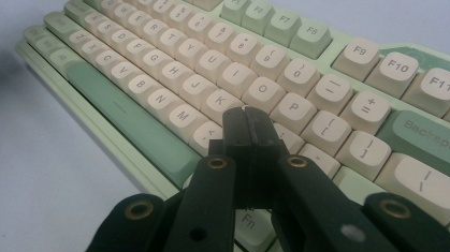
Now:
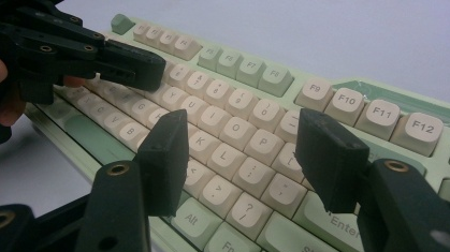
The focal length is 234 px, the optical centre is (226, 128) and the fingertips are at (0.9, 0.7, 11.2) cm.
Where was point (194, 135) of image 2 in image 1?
[212, 94]
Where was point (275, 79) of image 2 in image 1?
[312, 37]
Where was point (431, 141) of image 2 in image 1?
out of view
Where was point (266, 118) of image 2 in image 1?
[299, 81]
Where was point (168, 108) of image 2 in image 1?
[183, 62]
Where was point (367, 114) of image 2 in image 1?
[422, 84]
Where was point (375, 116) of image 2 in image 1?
[432, 88]
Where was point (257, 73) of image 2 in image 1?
[290, 29]
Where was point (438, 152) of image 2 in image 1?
out of view
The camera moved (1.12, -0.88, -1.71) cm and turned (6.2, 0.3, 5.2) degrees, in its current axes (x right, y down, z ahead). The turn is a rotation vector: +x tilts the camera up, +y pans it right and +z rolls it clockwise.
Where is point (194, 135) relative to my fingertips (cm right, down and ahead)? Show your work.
In image 1: (212, 94)
Lens distortion: small
With the camera's turn undone = (212, 94) rotated by (-6.2, -0.3, -5.2) degrees = (209, 121)
Disparity in x = 209 - 194 = 15 px
Pixels from centre = 209 - 226 = -17 px
Depth = (focal length * move right - pixels from centre * move ahead) / disparity = (234 * 1.12 - (-17) * (-1.71)) / 15 = (262.08 - 29.07) / 15 = 233.01 / 15 = 15.5 cm
Right of the camera = (x - centre x) * depth / focal length = (194 - 226) * 15.5 / 234 = -2.1 cm
Down from the camera = (y - centre y) * depth / focal length = (135 - 128) * 15.5 / 234 = 0.5 cm
From the fingertips = (right, down, depth) - fingertips = (-2.1, 0.5, 15.5) - (0.9, 0.7, 11.2) = (-3.0, -0.2, 4.3) cm
Would closing now pinch that exact spot? no
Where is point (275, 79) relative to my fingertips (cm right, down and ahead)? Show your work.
In image 1: (312, 37)
Lens distortion: small
With the camera's turn undone = (312, 37) rotated by (-6.2, -0.3, -5.2) degrees = (300, 58)
Disparity in x = 300 - 275 = 25 px
Pixels from centre = 300 - 226 = 74 px
Depth = (focal length * move right - pixels from centre * move ahead) / disparity = (234 * 1.12 - 74 * (-1.71)) / 25 = (262.08 - (-126.54)) / 25 = 388.62 / 25 = 15.5 cm
Right of the camera = (x - centre x) * depth / focal length = (275 - 226) * 15.5 / 234 = 3.2 cm
Down from the camera = (y - centre y) * depth / focal length = (79 - 128) * 15.5 / 234 = -3.2 cm
From the fingertips = (right, down, depth) - fingertips = (3.2, -3.2, 15.5) - (0.9, 0.7, 11.2) = (2.3, -3.9, 4.3) cm
Would closing now pinch that exact spot? no
